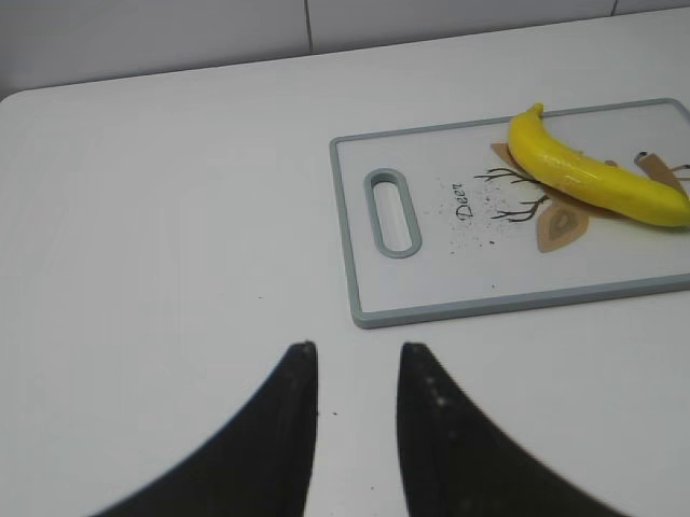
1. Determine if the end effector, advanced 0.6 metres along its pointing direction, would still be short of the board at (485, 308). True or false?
False.
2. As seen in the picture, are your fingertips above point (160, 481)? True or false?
True.
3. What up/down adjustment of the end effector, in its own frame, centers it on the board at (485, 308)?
Down: 0.118 metres.
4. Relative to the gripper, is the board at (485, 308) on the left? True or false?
False.
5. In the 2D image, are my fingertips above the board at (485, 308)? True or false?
False.
